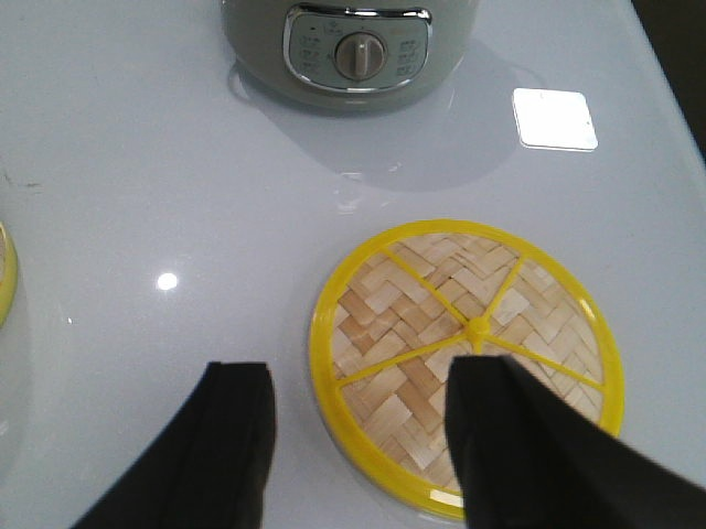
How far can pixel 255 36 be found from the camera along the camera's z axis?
1.545ft

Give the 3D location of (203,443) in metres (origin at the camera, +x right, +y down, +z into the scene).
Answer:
(-0.022, 0.029, 0.084)

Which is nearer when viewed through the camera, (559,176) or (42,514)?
(42,514)

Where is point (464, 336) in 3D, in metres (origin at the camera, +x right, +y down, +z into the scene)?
(0.078, 0.057, 0.367)

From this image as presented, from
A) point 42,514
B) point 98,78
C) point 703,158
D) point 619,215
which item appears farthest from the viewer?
point 703,158

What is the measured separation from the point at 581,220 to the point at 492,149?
0.106 m

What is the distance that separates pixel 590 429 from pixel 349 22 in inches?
15.74

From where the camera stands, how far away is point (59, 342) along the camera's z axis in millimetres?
382

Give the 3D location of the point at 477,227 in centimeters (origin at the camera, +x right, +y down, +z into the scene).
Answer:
(10.4, -2.0, 44.4)

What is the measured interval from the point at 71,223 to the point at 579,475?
1.466 ft

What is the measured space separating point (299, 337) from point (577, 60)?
0.452m

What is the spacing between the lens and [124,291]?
1.337 feet

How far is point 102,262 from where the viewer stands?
41.9 centimetres

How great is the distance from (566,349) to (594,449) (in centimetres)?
33.1

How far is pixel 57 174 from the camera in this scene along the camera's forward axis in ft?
1.513

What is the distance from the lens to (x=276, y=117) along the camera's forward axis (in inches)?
20.48

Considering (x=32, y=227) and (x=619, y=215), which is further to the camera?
(x=619, y=215)

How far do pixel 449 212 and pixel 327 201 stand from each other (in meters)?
0.108

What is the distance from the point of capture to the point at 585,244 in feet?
1.542

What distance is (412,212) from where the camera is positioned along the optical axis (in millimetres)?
473

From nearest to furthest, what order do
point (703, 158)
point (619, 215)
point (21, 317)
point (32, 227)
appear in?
point (21, 317), point (32, 227), point (619, 215), point (703, 158)

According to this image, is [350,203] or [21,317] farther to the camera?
[350,203]

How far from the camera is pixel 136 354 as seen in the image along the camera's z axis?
38.2cm
